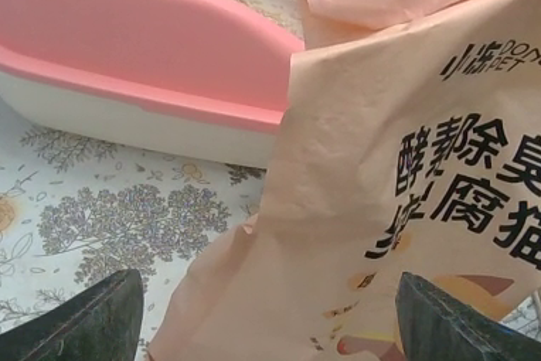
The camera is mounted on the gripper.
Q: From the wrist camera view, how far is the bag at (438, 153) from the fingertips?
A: 9.9 cm.
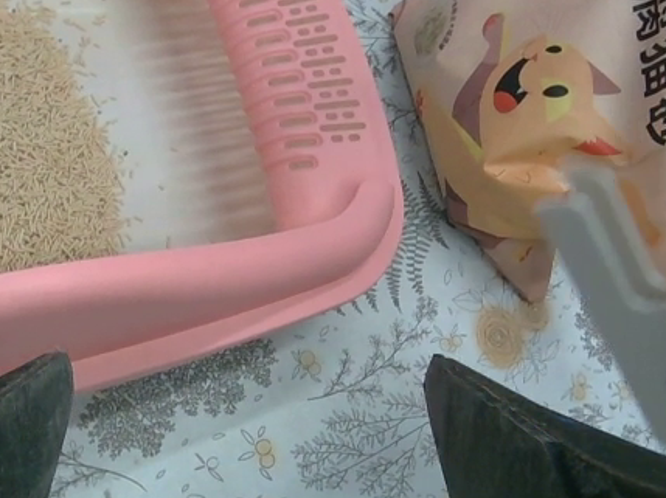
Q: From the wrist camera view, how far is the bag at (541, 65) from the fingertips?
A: 30.7 cm.
